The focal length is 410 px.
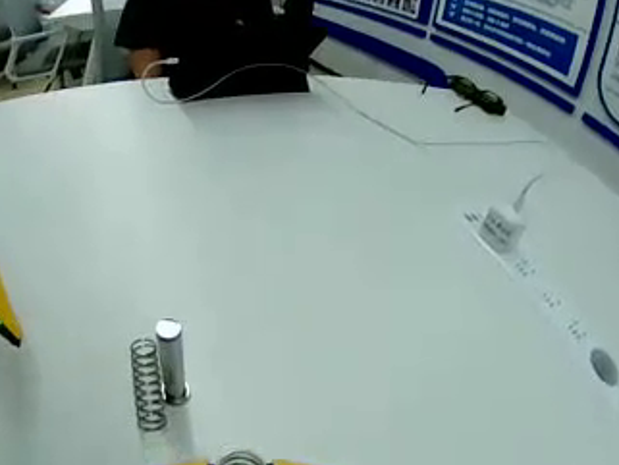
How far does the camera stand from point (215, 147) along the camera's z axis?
1.434 feet

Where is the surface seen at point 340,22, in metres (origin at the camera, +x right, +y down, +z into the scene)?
(0.342, -1.905, 3.353)

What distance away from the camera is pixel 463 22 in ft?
7.238

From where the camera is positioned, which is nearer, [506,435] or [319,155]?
[506,435]

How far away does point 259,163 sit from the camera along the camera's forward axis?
16.73 inches

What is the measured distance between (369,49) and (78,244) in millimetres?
3277

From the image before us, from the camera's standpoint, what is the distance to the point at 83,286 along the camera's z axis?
24.3 centimetres

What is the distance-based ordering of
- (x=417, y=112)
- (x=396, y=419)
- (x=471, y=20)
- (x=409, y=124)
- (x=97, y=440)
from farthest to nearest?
(x=471, y=20) → (x=417, y=112) → (x=409, y=124) → (x=396, y=419) → (x=97, y=440)

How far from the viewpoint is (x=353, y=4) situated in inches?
122.98

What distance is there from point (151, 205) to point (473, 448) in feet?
1.005

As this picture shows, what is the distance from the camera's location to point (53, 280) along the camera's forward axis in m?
0.241

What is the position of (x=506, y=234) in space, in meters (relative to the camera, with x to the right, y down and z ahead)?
(0.190, -0.002, 0.359)

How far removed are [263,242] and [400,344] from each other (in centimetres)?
13.1

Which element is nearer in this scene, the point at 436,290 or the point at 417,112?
the point at 436,290

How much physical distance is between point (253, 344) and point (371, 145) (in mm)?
353

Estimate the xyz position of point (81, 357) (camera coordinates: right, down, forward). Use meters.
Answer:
(-0.130, 0.071, 0.200)

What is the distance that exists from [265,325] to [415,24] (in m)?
2.920

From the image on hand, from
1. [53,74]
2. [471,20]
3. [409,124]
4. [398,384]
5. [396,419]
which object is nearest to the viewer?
[396,419]

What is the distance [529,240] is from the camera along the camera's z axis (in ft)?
1.365

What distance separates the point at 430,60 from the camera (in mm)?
2557

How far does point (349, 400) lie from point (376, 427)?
0.074ft

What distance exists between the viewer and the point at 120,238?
0.290m
